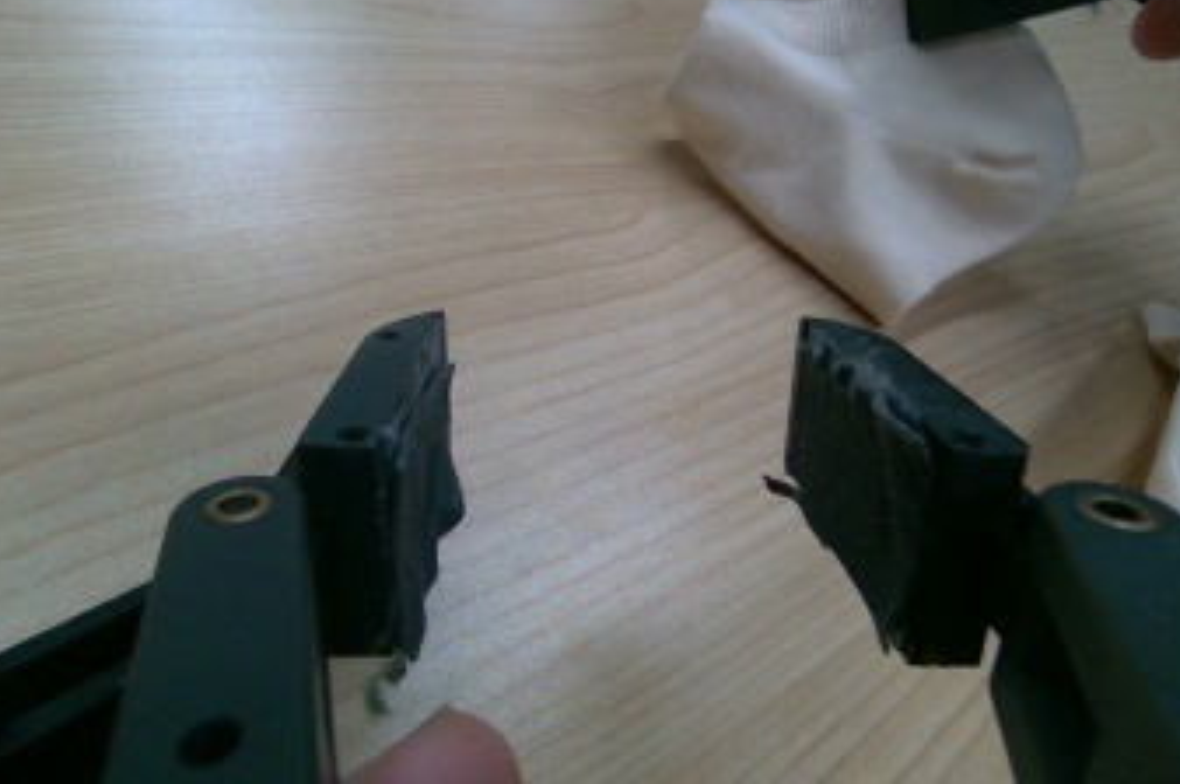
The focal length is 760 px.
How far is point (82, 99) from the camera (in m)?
0.155
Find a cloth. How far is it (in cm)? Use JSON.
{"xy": [894, 148], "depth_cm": 18.2}
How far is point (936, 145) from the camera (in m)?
0.179
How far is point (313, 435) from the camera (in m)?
0.072
